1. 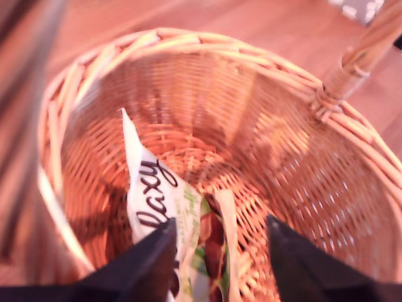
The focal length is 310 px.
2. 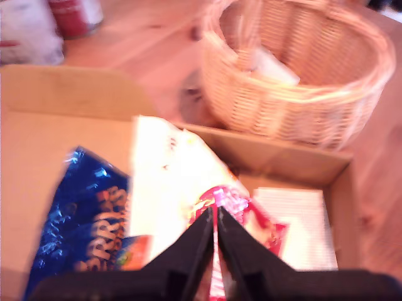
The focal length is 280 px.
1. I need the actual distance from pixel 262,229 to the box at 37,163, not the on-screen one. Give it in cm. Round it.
23
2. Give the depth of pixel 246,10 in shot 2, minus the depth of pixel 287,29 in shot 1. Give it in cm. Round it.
-16
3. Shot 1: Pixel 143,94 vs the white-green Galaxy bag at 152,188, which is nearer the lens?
white-green Galaxy bag at 152,188
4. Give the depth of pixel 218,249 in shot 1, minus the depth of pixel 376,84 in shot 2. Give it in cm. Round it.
-8
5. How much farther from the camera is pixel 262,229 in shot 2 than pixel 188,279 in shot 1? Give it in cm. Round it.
10
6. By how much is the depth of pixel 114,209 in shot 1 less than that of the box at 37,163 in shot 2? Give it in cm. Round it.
4
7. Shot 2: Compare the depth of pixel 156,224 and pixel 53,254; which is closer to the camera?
pixel 53,254
